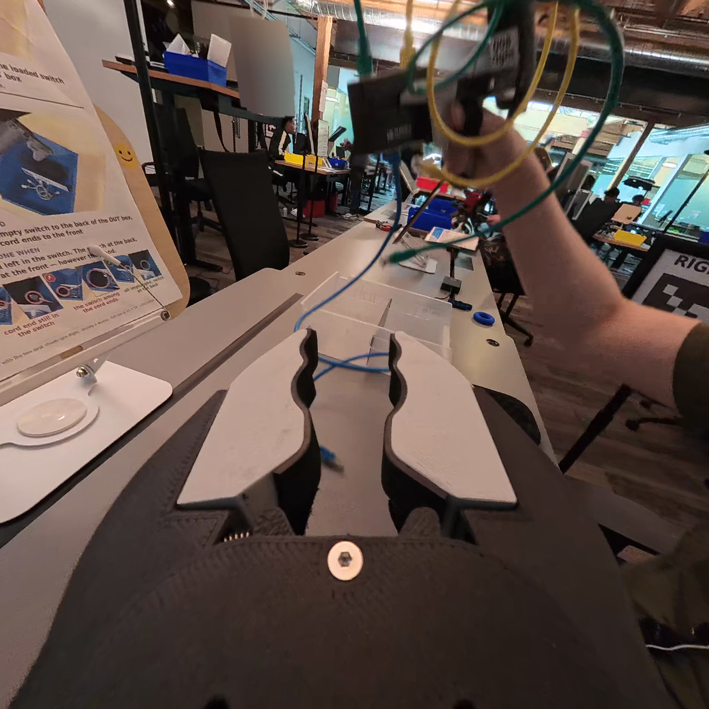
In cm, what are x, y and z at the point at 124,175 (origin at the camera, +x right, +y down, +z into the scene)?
(-25.9, -20.2, 33.6)

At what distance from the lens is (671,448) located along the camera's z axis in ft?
5.530

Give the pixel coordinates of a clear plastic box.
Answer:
(414, 307)

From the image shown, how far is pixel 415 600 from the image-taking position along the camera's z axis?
4.5 centimetres

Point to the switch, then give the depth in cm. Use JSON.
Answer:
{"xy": [387, 111], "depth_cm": 29.6}

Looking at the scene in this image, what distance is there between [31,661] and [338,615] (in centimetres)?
34.3

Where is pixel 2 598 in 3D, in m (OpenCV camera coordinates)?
(-0.283, 0.197, 0.239)

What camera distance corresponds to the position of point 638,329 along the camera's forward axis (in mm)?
355

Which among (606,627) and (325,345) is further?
(325,345)

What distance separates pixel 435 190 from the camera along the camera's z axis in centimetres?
145.4

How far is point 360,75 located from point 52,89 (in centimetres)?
28.4

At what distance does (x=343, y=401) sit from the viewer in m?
0.497

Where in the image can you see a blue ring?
[483,317]

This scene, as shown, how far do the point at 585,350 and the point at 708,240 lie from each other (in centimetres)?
548.0

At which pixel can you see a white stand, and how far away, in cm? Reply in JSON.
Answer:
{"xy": [122, 425], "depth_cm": 38.2}

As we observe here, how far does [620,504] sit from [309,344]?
745 millimetres

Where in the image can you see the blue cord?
[383,245]

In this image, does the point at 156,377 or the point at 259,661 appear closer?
the point at 259,661

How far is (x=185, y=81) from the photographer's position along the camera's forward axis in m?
1.762

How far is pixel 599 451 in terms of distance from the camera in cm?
156.4

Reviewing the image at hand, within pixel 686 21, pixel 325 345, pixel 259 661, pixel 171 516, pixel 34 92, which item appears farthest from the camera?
pixel 686 21

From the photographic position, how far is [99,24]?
3.575 meters
